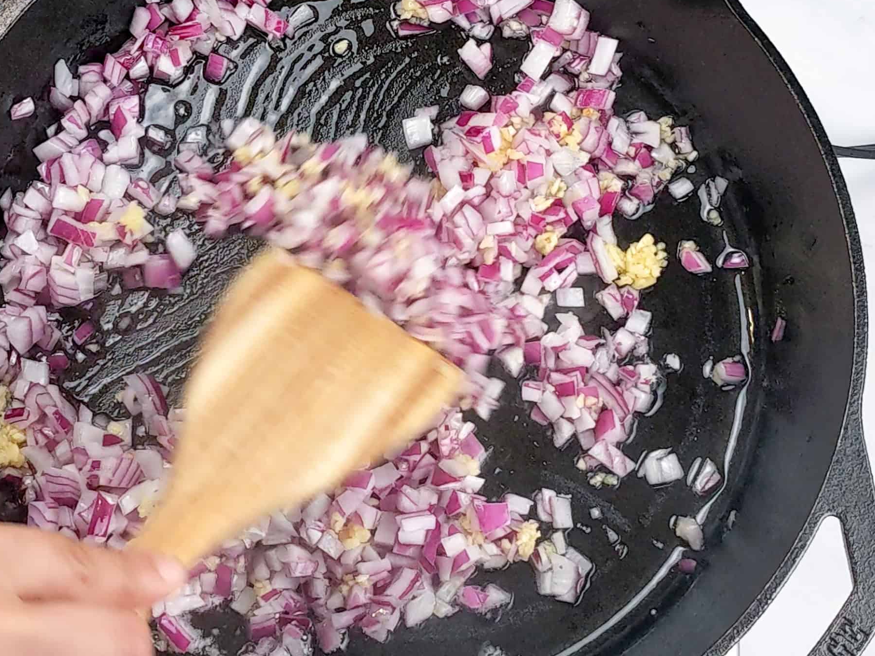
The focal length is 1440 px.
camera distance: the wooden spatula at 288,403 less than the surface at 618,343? yes
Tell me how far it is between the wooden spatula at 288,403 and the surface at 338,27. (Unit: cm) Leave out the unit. 14.9
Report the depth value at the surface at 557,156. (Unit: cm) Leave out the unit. 48.8
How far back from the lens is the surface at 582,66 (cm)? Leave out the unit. 50.0
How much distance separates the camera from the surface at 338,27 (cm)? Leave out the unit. 50.1
